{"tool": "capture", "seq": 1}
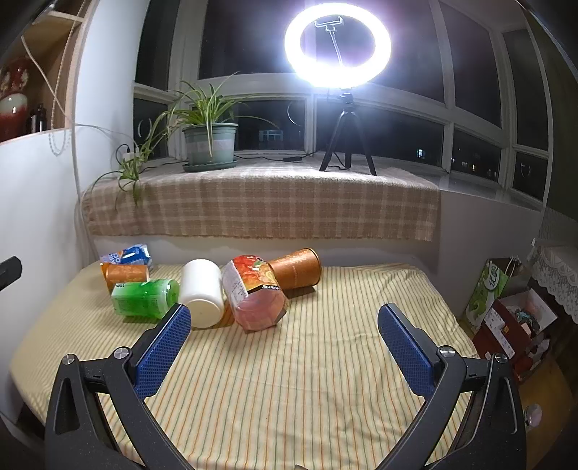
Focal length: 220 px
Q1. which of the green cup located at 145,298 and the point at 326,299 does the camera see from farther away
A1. The point at 326,299 is the farther one.

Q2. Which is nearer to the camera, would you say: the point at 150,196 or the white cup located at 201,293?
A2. Going with the white cup located at 201,293.

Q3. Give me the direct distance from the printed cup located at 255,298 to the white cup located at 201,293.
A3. Close to 7.7 cm.

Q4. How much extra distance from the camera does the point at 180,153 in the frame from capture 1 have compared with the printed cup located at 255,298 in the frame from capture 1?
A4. 75.4 cm behind.

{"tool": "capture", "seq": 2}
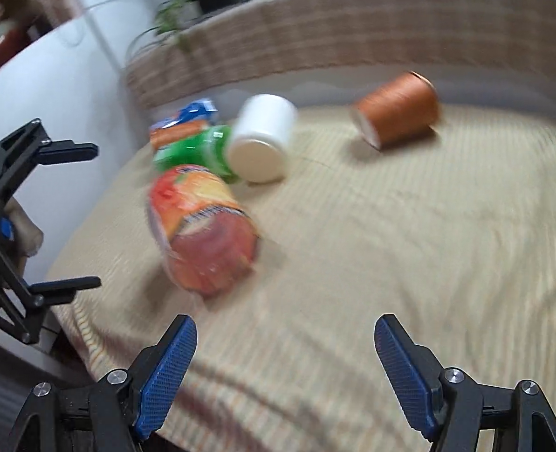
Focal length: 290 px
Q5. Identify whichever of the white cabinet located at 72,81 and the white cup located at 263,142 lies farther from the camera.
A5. The white cabinet, by depth.

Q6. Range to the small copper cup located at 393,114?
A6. 26.6 cm, roughly.

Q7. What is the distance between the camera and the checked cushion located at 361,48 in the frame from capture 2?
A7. Close to 33.1 cm.

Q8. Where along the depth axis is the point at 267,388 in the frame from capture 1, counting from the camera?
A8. The point at 267,388 in the frame from capture 1 sits about 22.1 cm away.

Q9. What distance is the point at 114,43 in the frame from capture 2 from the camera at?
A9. The camera is 50.9 cm from the point at 114,43 in the frame from capture 2.

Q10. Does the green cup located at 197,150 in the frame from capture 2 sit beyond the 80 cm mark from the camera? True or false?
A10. False.

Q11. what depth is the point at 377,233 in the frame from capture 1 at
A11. Close to 45.5 cm.

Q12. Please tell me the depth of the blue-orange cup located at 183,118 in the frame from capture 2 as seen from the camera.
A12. I'd say 45.8 cm.

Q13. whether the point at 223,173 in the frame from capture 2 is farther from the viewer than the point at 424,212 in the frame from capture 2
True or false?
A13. True.

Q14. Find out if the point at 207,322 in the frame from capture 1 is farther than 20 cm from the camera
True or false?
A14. True.

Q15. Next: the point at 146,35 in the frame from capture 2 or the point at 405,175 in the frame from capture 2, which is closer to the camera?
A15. Closer: the point at 405,175 in the frame from capture 2

